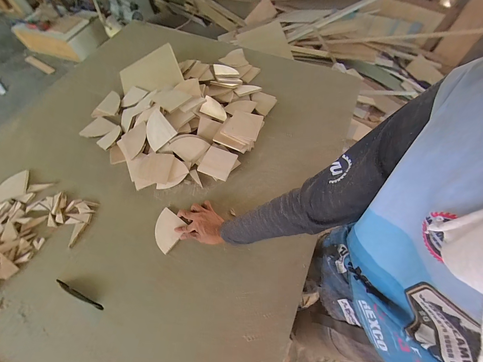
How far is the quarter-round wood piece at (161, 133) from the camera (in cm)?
66.0
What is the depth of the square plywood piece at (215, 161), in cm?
67.1
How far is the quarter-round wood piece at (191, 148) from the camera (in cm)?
68.7
